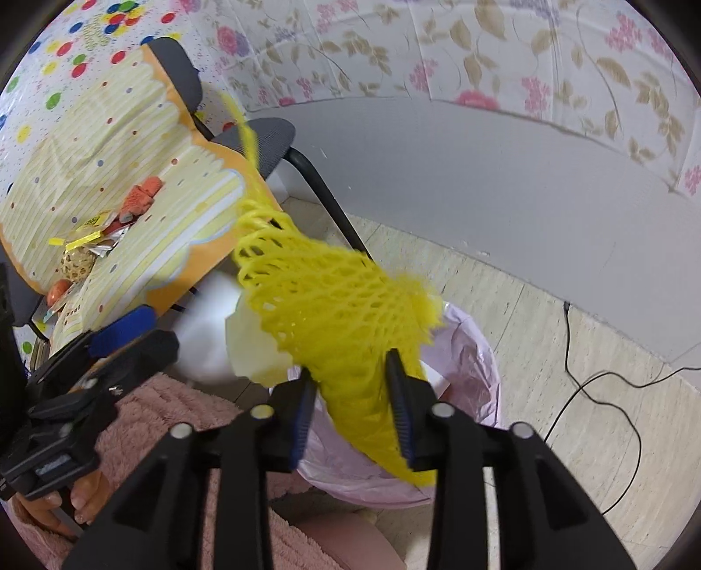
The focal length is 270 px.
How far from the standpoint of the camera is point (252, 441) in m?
0.065

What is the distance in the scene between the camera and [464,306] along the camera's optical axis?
0.605m

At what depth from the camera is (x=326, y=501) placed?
1.483 feet

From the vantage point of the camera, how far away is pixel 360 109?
1.589 feet

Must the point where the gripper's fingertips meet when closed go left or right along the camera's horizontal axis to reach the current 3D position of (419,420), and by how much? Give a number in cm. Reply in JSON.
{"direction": "right", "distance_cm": 2.1}

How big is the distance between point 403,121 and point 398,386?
53.1 cm

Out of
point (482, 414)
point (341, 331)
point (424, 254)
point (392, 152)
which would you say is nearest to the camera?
point (341, 331)

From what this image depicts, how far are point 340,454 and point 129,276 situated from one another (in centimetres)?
34.6

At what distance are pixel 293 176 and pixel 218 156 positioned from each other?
63.5cm

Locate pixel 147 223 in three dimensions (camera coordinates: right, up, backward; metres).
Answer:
(-0.287, 0.103, -0.295)

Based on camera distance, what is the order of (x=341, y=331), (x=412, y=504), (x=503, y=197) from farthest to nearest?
(x=503, y=197) → (x=412, y=504) → (x=341, y=331)

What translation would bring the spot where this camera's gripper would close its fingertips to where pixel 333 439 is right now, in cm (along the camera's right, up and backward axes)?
(-2.3, -15.5, -19.8)

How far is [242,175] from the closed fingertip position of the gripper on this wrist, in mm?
247

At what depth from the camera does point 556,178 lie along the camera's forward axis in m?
0.325

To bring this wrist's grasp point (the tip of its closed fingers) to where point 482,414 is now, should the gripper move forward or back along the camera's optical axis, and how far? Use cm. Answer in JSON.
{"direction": "forward", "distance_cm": 11.5}

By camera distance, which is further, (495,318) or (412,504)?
(495,318)

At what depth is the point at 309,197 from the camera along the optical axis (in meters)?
0.959

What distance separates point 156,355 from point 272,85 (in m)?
0.750

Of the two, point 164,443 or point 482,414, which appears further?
point 482,414

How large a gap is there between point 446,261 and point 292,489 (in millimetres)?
628

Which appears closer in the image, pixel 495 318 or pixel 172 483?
pixel 172 483

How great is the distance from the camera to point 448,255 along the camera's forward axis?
68.7cm

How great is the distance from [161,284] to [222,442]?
0.258m

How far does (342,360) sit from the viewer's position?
0.094 m

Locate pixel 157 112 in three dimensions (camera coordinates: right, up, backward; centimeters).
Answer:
(-41.4, 39.7, -36.7)

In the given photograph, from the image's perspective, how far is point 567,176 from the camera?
0.304 m

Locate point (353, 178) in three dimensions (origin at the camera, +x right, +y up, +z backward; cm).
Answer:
(1.1, 33.2, -71.4)
